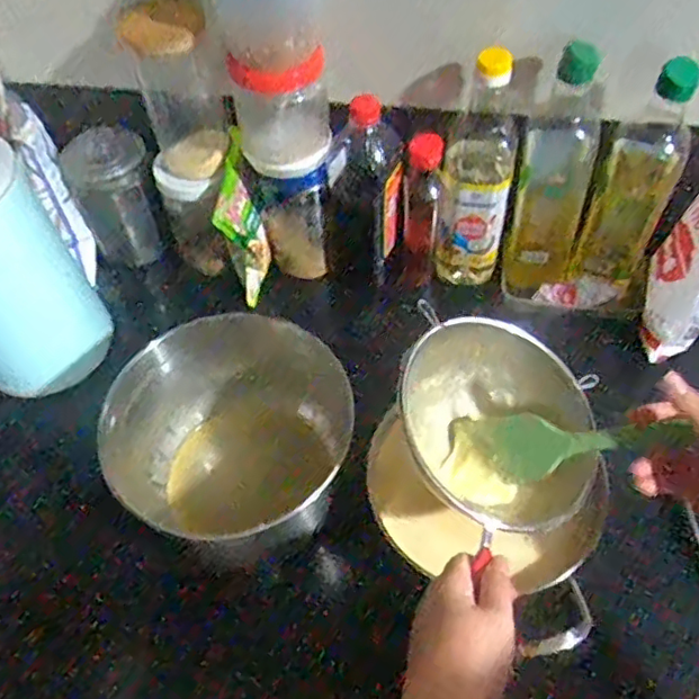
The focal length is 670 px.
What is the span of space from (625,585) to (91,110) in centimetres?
71.8

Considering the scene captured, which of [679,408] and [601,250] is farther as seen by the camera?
[601,250]

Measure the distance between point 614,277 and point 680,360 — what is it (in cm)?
14.4

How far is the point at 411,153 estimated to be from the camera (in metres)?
0.699

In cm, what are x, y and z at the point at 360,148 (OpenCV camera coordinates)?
(1.2, -21.2, 69.9)

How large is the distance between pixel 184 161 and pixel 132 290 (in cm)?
21.3

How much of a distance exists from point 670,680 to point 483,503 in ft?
0.609

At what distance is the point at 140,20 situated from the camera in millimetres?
653

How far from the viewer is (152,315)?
0.881m

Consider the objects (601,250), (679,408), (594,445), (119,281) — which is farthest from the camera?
(119,281)

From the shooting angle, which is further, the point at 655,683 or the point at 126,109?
the point at 126,109

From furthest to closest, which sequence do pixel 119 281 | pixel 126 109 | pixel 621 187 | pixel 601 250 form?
pixel 119 281 > pixel 126 109 > pixel 601 250 > pixel 621 187

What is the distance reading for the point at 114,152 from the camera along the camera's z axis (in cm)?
78.2

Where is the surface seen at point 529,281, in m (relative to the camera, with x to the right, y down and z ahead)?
(0.213, -0.080, 0.785)

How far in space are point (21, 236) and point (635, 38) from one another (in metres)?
0.589

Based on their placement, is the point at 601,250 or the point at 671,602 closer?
the point at 671,602

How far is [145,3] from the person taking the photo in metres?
0.654

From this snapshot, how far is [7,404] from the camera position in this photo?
30.17 inches

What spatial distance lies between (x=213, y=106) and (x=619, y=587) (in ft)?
1.890

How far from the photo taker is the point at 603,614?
523 millimetres

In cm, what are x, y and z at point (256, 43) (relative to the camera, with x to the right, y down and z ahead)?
(-8.5, -28.0, 60.8)

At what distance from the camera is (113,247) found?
84.3 centimetres

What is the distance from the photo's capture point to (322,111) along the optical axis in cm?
69.1
